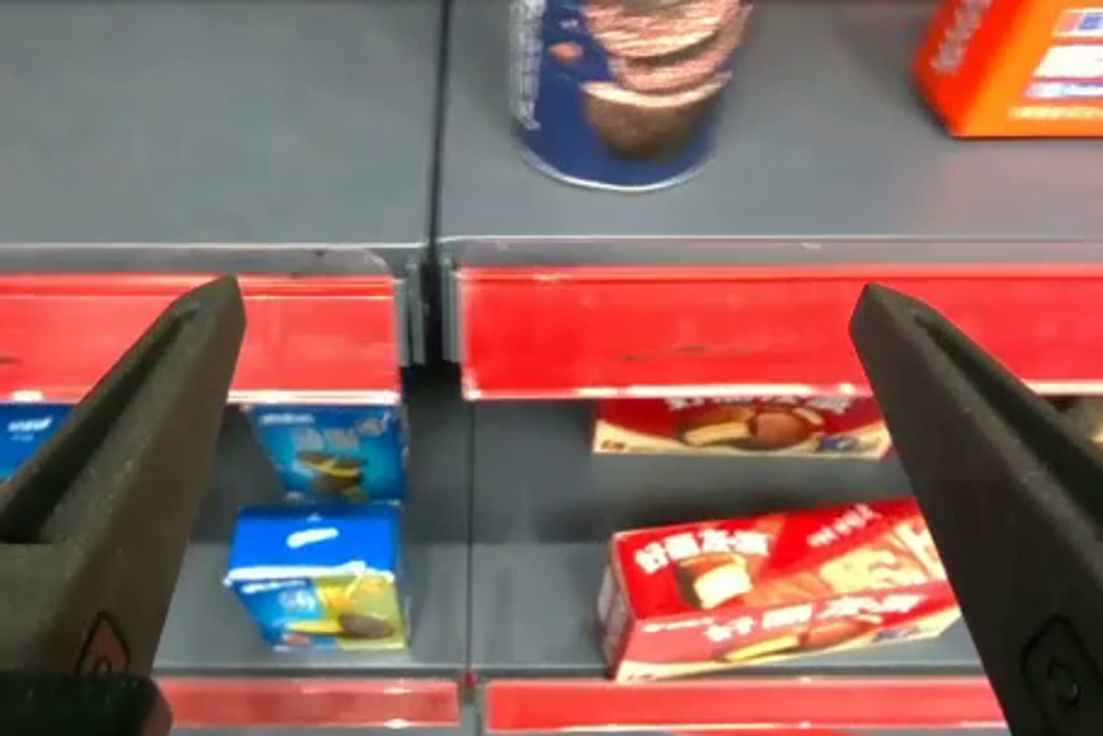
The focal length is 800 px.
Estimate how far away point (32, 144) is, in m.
0.26
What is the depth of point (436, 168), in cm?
25.4
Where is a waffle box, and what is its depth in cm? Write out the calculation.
Location: (314, 552)
Opposite edges: (227, 580), (399, 576)
Apparent span = sqrt((399 - 227)^2 + (580 - 576)^2) = 172 px
Real span: about 10.0 cm
Depth = focal length * real span / apparent span = 800 * 10.0 / 172 = 46.5 cm
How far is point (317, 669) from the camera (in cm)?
53.3
